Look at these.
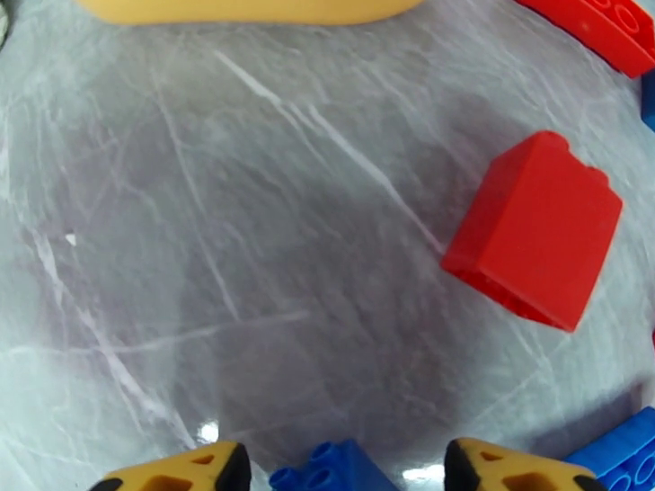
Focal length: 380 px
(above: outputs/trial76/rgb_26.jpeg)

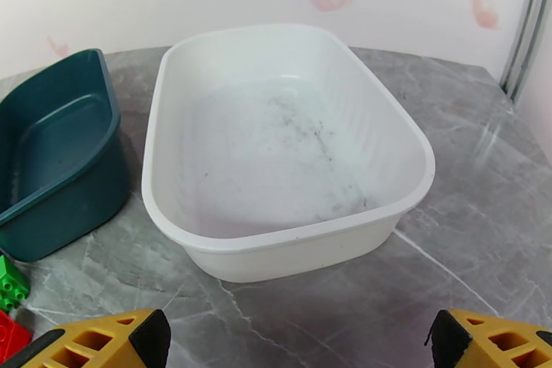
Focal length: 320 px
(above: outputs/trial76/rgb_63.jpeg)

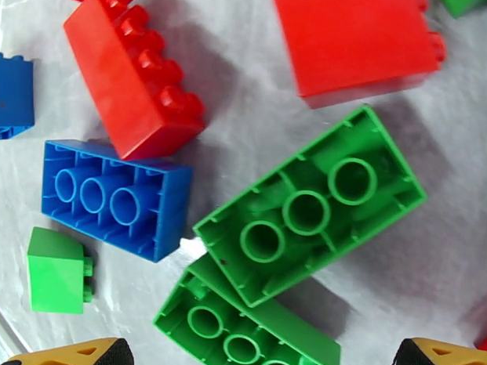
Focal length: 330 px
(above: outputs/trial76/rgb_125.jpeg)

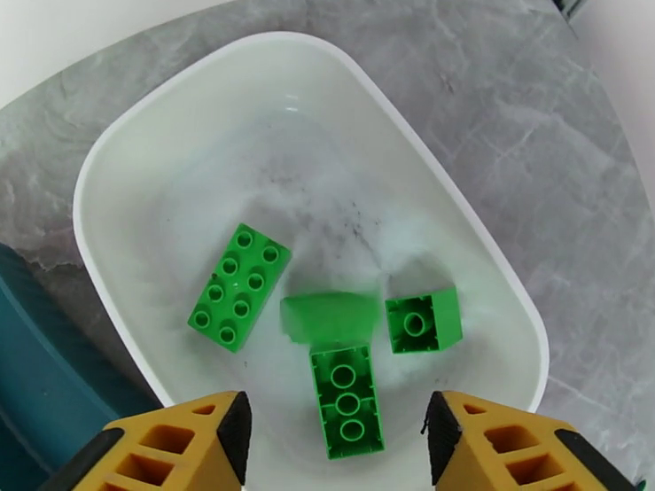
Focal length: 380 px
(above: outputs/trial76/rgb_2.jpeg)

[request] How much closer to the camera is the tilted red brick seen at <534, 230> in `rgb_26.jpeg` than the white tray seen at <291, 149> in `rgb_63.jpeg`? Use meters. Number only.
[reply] 0.182
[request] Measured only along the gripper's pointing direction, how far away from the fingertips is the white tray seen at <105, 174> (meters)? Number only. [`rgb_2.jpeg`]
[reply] 0.100
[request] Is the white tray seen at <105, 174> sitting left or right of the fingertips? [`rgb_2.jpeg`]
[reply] left
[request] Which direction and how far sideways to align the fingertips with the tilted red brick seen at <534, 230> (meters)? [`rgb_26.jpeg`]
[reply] right 0.040
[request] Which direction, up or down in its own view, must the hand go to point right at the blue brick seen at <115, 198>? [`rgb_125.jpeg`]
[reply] up
